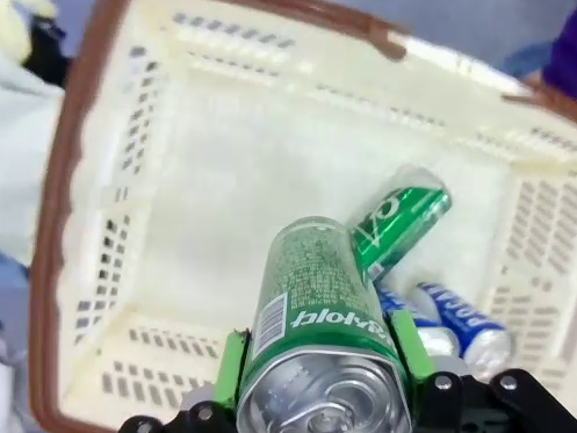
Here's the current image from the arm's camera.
**Question:** I need to know which is nearer the camera, the green can near x=324, y=353 or the blue can near x=463, y=324.
**Answer:** the green can

**Question:** what is distance of the Shopping basket near x=99, y=160 to the camera
**Answer:** 22.6 cm

**Question:** how far past the surface at x=418, y=87 is the surface at x=272, y=98, depth-wise
**Answer:** 12.1 cm

**Question:** How far is the blue can near x=463, y=324 from the green can near x=324, y=353?
**Answer:** 25.0 cm

**Question:** how far the surface at x=294, y=127 from the Shopping basket near x=99, y=160
**Answer:** 20.3 cm

